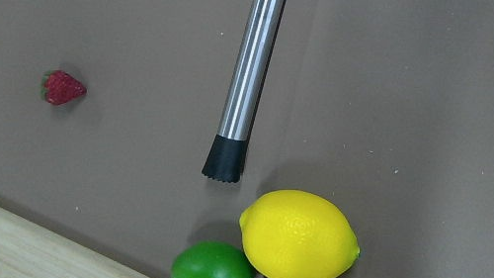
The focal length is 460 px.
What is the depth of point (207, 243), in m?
0.370
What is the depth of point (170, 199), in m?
0.409
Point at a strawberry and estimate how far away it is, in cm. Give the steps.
Location: (60, 87)
Opposite edges: (63, 71), (63, 103)
Apparent size = 103 - 71 = 32 px
Actual size ~ 2.9 cm
Depth = focal length * actual size / apparent size = 460 * 2.9 / 32 = 41.7 cm
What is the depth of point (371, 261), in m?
0.363
